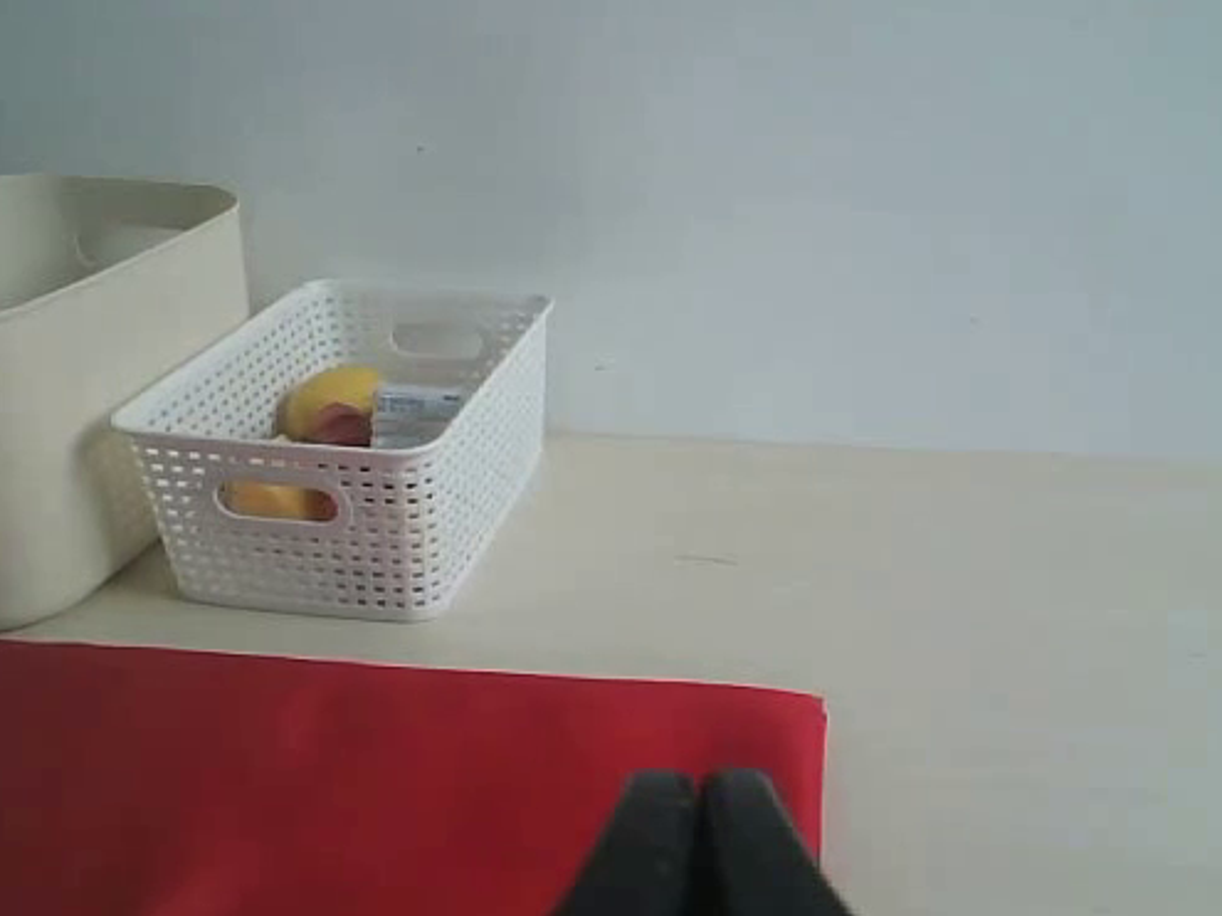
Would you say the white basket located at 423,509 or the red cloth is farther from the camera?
The white basket
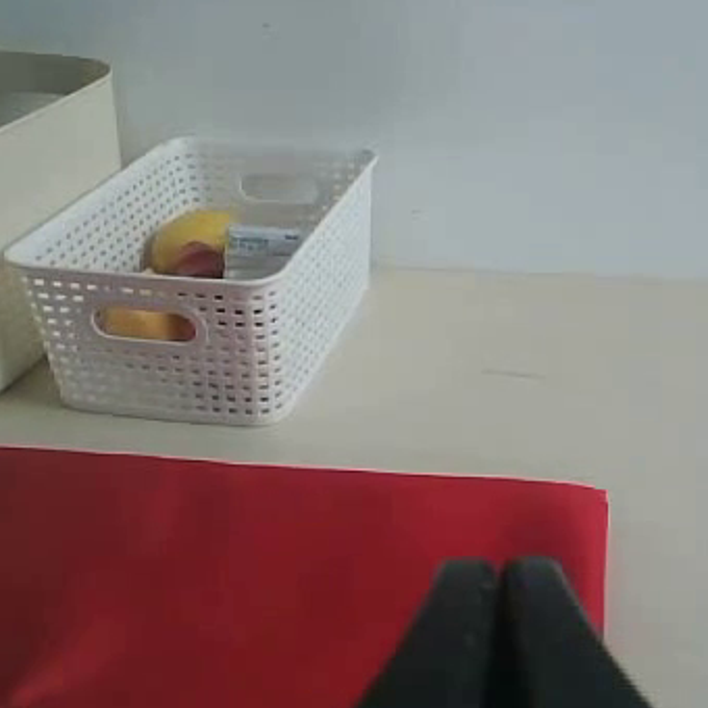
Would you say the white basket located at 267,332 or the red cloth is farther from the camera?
The white basket
